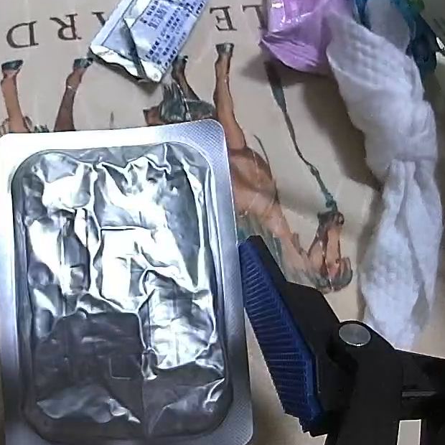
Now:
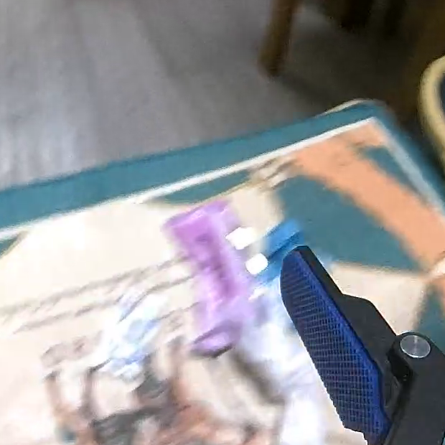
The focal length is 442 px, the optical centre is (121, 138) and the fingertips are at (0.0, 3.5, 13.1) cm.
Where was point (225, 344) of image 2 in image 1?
[306, 61]
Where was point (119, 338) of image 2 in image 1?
[133, 18]
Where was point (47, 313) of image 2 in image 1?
out of view
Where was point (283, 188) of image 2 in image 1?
out of view
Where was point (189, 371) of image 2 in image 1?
[236, 100]
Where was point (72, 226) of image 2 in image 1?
out of view
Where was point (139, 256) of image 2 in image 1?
out of view
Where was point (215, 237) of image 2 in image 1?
out of view
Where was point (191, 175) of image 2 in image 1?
out of view
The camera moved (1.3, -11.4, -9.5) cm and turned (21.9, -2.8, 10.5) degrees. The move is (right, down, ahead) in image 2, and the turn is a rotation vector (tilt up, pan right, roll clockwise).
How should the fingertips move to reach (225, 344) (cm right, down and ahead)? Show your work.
Same point in image 1: (306, 61)
Lens distortion: too large to triangulate
Depth by eye ≈ 25.6 cm
Right of the camera ≈ 6.7 cm
Down from the camera ≈ 13.2 cm
From the fingertips = (right, down, depth) - fingertips = (6.7, 13.2, 25.6) - (0.0, 3.5, 13.1) = (6.7, 9.7, 12.5) cm
Between the fingers? no
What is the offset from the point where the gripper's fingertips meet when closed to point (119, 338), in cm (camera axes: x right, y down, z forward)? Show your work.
Same point in image 1: (133, 18)
Lens distortion: too large to triangulate
Depth by eye ≈ 27.3 cm
Right of the camera ≈ -0.2 cm
Down from the camera ≈ 13.3 cm
From the fingertips = (right, down, depth) - fingertips = (-0.2, 13.3, 27.3) - (0.0, 3.5, 13.1) = (-0.2, 9.8, 14.2) cm
Between the fingers? no
